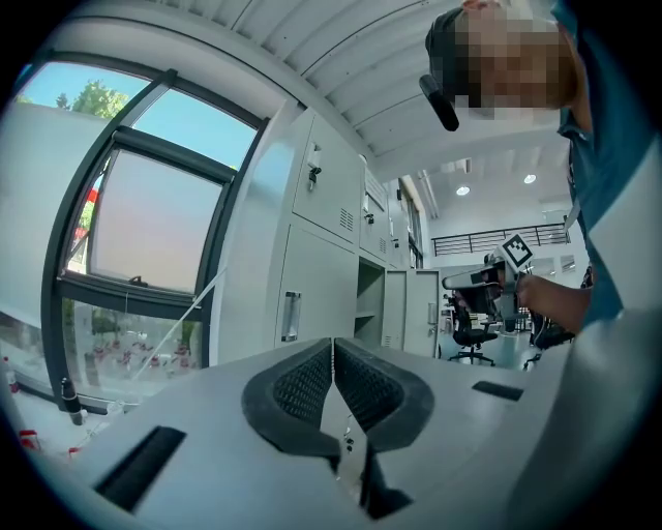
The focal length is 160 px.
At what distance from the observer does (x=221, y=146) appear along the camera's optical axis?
2.458ft

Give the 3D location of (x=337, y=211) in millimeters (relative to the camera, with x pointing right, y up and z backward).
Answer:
(20, 165, -479)

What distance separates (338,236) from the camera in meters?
0.476

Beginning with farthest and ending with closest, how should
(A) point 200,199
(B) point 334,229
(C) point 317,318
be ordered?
(A) point 200,199, (B) point 334,229, (C) point 317,318

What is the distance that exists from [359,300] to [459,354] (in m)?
2.774

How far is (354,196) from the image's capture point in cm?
56.3

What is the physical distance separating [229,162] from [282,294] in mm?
1030

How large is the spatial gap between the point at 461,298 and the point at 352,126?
1.892 m

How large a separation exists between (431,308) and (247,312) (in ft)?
2.392

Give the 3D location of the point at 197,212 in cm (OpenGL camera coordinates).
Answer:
(-77.7, 29.6, -71.7)

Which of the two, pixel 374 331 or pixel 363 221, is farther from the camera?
pixel 374 331

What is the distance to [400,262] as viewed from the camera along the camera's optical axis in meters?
0.925

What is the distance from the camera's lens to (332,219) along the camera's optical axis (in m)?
0.458

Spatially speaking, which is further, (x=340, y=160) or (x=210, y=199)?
(x=210, y=199)

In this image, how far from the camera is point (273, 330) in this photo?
0.980 feet

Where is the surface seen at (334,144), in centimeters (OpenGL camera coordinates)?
(1.2, 44.3, -49.7)

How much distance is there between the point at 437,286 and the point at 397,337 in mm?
305

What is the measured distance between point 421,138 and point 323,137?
5.558 feet

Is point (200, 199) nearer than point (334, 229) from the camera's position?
No

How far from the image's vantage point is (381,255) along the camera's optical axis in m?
0.701

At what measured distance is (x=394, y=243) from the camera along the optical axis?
86.1 cm

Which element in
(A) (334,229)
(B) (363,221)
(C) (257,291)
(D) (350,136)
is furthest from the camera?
(D) (350,136)

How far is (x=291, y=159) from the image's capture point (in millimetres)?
357
